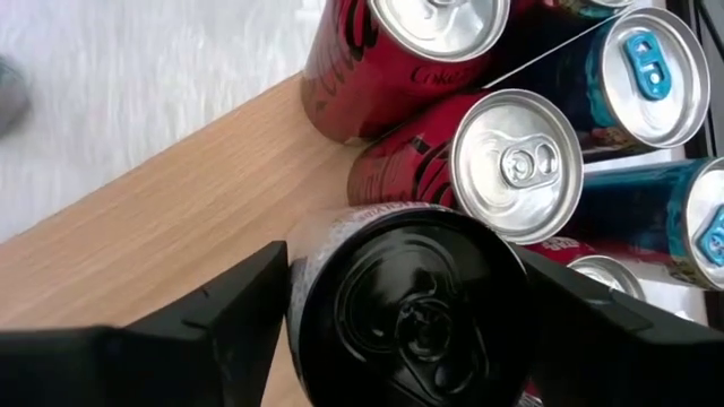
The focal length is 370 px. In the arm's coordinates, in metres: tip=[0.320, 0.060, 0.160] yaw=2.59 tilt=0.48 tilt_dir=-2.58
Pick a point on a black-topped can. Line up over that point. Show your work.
Black-topped can: pixel (413, 299)
Going straight down, the gripper lands at: (396, 264)
Gap right in the image ~ -0.005 m (as if seen from straight overhead; perspective puts the point's pixel right of the landing spot)
Gap up in the image ~ -0.005 m
Image right, in the arm's axes = (cos(yaw), sin(yaw)) = (cos(2.59), sin(2.59)) = (-0.852, 0.524)
Image up, in the arm's axes = (-sin(yaw), cos(yaw)) = (-0.524, -0.852)
Move = gap right * image right + gap up * image up = -0.005 * (-0.852, 0.524) + (-0.005) * (-0.524, -0.852) = (0.007, 0.002) m
Target = tip + move = (0.320, 0.060) + (0.007, 0.002) = (0.327, 0.062) m
Length of the move = sqrt(0.007**2 + 0.002**2) = 0.007 m
Lined up to begin with (within 0.02 m)? 0.007 < 0.02, so yes
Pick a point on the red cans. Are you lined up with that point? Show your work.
Red cans: pixel (515, 164)
Going straight down, the gripper lands at: (396, 264)
Gap right in the image ~ 0.045 m
Gap up in the image ~ 0.032 m
Image right, in the arm's axes = (cos(yaw), sin(yaw)) = (cos(2.59), sin(2.59)) = (-0.852, 0.524)
Image up, in the arm's axes = (-sin(yaw), cos(yaw)) = (-0.524, -0.852)
Move = gap right * image right + gap up * image up = 0.045 * (-0.852, 0.524) + 0.032 * (-0.524, -0.852) = (-0.055, -0.004) m
Target = tip + move = (0.320, 0.060) + (-0.055, -0.004) = (0.265, 0.056) m
Length of the move = sqrt((-0.055)**2 + (-0.004)**2) = 0.055 m
Lined up (within 0.02 m)? 0.055 >= 0.02, so no
